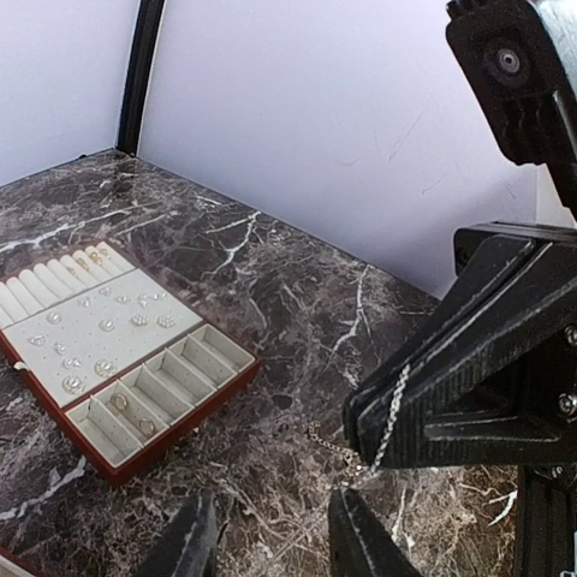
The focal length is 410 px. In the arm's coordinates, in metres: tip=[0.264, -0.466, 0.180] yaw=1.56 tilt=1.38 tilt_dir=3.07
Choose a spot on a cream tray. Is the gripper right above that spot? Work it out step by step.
Cream tray: at (120, 361)
Spot straight below the gripper: below the picture
Error right in the picture: about -0.077 m
Error up in the picture: about 0.164 m
Picture right, in the arm's axes = (cos(yaw), sin(yaw)) = (cos(1.56), sin(1.56)) = (0.011, 1.000)
Picture up, in the arm's axes = (-sin(yaw), cos(yaw)) = (-1.000, 0.011)
Move = error right * picture right + error up * picture up = -0.077 * (0.011, 1.000) + 0.164 * (-1.000, 0.011) = (-0.165, -0.075) m
Target = tip + move = (0.264, -0.466) + (-0.165, -0.075) = (0.099, -0.541) m
Length of the move = sqrt((-0.165)^2 + (-0.075)^2) = 0.181 m
Lined up (within 0.02 m)? 0.181 >= 0.02, so no
